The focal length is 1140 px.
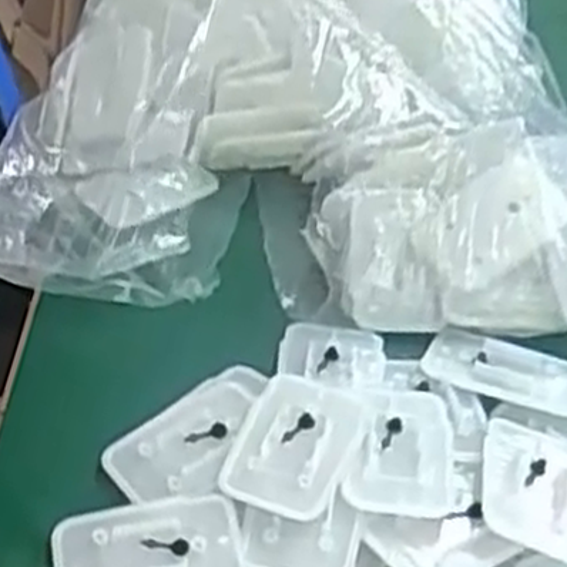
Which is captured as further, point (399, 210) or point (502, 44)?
point (502, 44)

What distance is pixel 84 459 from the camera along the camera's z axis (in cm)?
44.5

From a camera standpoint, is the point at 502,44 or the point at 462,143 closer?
the point at 462,143

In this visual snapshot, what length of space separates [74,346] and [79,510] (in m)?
0.109

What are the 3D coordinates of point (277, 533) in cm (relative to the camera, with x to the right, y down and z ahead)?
(-0.2, 9.2, 41.8)

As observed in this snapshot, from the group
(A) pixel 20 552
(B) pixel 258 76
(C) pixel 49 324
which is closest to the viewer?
(A) pixel 20 552

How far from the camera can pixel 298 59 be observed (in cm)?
59.8

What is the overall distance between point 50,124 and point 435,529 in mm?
275

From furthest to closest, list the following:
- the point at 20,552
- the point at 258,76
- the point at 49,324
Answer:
the point at 258,76, the point at 49,324, the point at 20,552

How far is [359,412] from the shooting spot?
453 millimetres

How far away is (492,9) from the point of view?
2.092 feet

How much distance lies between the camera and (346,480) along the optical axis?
0.433 m

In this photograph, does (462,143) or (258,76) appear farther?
(258,76)

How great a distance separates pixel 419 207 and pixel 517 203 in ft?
0.138

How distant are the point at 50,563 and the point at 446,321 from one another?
211mm

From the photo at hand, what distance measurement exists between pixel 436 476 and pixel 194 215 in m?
0.196

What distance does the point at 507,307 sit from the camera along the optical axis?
521mm

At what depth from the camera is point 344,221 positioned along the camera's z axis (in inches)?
20.11

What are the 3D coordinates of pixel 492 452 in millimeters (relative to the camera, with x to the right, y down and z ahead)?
(82, 67, 461)

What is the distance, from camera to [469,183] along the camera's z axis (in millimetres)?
529

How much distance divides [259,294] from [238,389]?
8.0 cm

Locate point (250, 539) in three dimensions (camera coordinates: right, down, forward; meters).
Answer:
(-0.012, 0.094, 0.415)

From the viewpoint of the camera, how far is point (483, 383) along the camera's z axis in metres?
0.498
